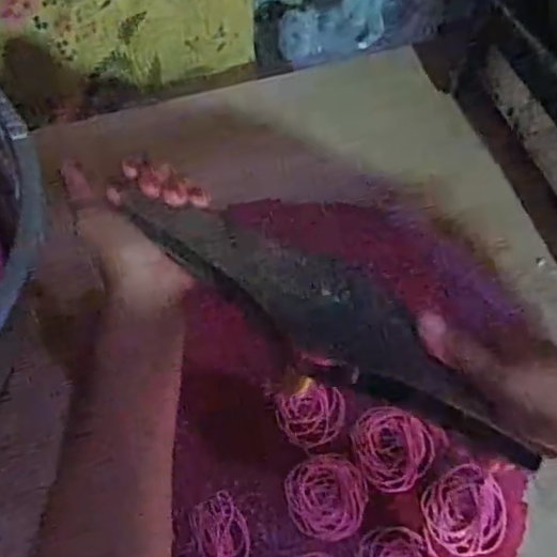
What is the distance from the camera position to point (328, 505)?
529 mm

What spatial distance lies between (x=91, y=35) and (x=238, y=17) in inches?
7.20

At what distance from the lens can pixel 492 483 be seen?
1.836ft

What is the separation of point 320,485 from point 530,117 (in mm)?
475

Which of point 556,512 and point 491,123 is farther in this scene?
point 491,123

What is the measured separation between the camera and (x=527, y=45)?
26.41 inches

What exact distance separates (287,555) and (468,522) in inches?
6.24

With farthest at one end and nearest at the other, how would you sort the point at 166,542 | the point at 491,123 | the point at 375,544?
the point at 491,123 > the point at 375,544 > the point at 166,542

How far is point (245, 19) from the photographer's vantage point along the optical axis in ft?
2.648

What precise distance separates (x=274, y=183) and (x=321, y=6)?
0.372 m

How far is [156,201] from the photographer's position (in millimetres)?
416

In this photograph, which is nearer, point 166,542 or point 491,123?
point 166,542

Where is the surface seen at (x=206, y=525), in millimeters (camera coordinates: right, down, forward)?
(-60, 202, 499)

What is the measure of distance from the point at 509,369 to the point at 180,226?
0.218m

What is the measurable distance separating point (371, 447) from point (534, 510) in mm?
144

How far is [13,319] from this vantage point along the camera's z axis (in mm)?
534

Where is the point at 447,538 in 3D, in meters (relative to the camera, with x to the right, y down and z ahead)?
(0.139, 0.219, 0.530)

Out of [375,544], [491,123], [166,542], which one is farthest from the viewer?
[491,123]

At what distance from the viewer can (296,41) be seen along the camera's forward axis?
2.839 feet

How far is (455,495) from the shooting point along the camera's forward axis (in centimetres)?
55.0

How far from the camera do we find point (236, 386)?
1.853 ft

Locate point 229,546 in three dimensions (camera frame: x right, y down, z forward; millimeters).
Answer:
(-41, 219, 497)

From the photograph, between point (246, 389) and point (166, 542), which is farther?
point (246, 389)
